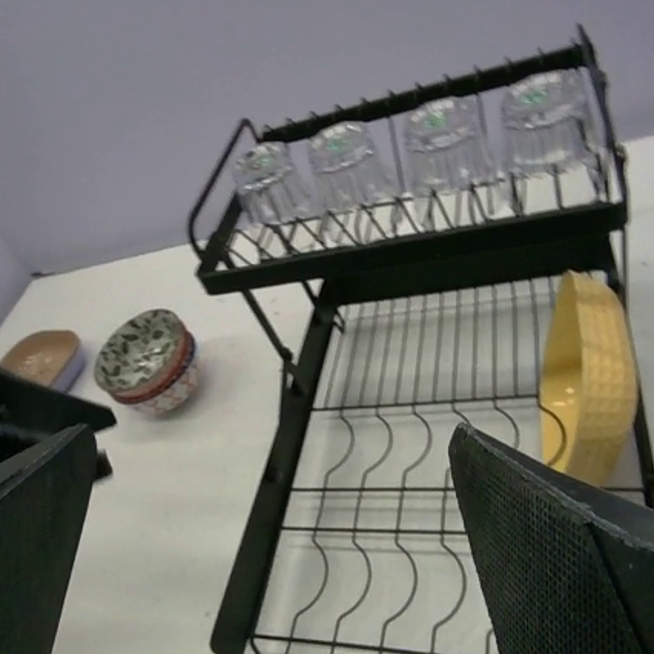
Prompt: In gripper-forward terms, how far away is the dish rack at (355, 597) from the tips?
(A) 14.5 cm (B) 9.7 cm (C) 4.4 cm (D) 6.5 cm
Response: (D)

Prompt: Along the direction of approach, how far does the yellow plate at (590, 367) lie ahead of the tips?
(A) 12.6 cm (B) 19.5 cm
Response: (A)

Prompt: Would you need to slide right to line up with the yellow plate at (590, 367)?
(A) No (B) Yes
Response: (B)

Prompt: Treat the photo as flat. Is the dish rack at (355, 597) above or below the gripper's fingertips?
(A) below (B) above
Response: (A)

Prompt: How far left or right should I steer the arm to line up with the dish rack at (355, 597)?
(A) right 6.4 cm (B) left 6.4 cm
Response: (A)

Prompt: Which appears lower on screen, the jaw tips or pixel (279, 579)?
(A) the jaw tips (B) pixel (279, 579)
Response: (B)

